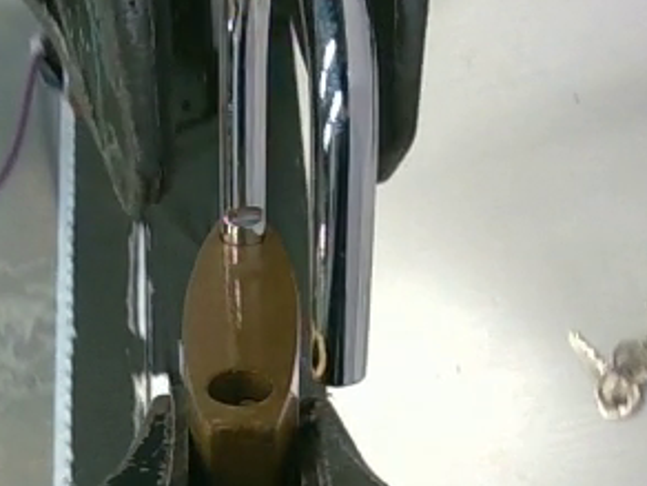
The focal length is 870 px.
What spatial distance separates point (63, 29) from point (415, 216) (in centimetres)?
35.5

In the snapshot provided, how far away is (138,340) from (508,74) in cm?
25.1

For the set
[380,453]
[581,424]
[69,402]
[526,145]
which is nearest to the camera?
[581,424]

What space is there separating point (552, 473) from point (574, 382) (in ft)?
0.139

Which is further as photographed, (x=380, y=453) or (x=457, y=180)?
(x=457, y=180)

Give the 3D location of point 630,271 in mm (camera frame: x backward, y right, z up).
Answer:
(-407, 140, -14)

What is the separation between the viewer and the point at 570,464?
1.267 ft

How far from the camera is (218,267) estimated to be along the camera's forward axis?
128mm

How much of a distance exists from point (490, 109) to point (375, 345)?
5.39 inches

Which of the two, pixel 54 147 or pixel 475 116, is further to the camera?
pixel 54 147

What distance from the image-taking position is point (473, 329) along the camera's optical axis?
16.78 inches

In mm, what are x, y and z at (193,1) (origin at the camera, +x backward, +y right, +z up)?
(-568, -84, 155)

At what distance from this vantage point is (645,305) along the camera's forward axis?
399 mm

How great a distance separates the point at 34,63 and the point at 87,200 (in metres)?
0.131

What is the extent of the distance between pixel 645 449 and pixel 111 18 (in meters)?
0.344

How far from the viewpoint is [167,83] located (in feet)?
0.323

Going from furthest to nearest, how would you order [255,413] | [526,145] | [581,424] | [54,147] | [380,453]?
[54,147]
[526,145]
[380,453]
[581,424]
[255,413]

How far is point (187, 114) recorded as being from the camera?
53.9cm

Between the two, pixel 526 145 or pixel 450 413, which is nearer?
pixel 450 413

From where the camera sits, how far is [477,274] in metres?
0.436

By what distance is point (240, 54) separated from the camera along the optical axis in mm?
127

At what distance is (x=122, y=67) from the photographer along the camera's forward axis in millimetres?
97

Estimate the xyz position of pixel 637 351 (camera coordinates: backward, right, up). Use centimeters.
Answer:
(-39.1, 13.9, -4.9)
